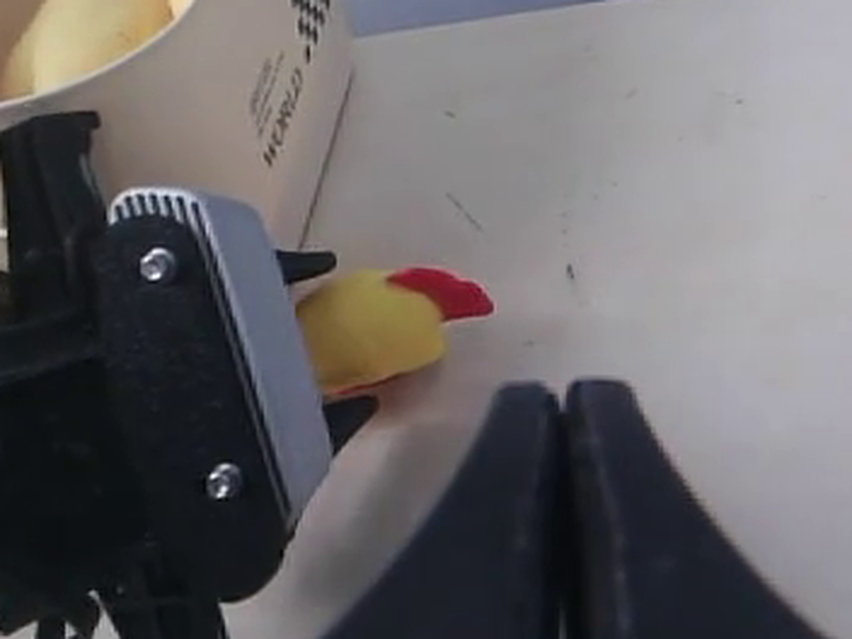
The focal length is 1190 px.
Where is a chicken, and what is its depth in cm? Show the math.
Position in the image: (369, 323)
Edge pixels: (382, 273), (414, 369)
Size in the image = √((414 − 382)² + (369 − 273)²) = 101 px
True size ≈ 3.4 cm
Distance = focal length × true size / size in the image = 1190 × 3.4 / 101 = 40.1 cm
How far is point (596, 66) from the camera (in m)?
0.555
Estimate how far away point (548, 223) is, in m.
0.480
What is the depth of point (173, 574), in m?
0.241
